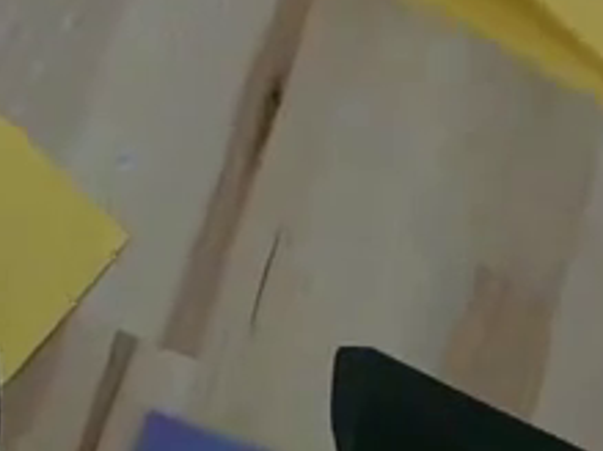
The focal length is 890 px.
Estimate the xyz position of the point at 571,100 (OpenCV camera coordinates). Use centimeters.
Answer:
(7.0, -3.4, 26.4)

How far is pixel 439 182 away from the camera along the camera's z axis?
24.3 cm

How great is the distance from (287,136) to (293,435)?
0.072m

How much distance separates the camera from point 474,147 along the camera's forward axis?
249 mm

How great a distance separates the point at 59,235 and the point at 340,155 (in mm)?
74

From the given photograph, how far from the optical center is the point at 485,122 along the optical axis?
251 mm

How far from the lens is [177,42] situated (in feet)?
0.705

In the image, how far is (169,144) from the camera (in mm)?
211

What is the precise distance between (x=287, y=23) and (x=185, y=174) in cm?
4.8

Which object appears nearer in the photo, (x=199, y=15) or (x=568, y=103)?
(x=199, y=15)

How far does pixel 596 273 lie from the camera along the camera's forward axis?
261 mm

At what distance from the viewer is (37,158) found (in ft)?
0.644

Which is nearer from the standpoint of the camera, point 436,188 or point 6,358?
point 6,358

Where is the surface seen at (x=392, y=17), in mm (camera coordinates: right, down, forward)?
(22, -53, 242)

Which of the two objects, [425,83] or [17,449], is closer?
[17,449]

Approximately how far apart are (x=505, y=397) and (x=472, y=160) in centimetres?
6.1

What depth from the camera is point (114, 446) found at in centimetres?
19.7

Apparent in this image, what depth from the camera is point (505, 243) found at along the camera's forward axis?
0.819 ft

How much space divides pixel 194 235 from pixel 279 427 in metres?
0.050

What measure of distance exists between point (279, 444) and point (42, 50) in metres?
0.108

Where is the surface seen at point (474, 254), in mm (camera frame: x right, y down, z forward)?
(42, 7, 245)

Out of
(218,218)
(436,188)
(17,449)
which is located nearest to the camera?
(17,449)

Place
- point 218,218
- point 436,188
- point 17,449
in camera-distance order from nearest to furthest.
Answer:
1. point 17,449
2. point 218,218
3. point 436,188
